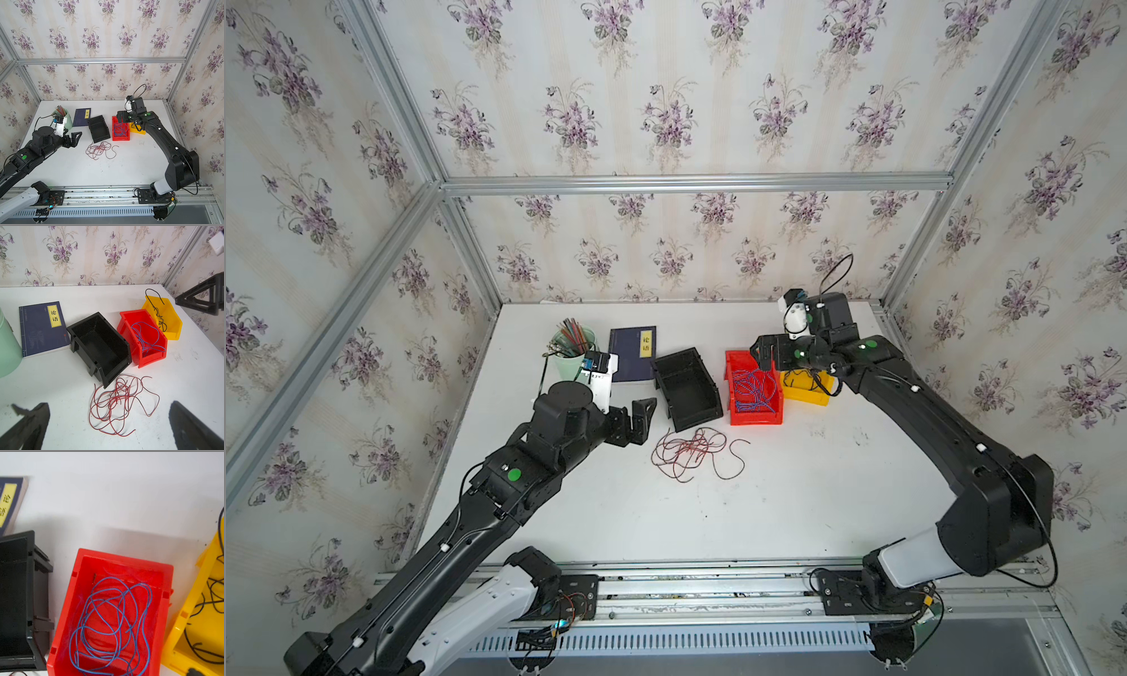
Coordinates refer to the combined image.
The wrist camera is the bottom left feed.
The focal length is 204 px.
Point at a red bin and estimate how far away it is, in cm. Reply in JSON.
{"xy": [123, 560], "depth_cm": 25.0}
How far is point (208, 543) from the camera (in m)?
0.310
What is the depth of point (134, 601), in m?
0.298
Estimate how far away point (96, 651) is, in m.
0.290
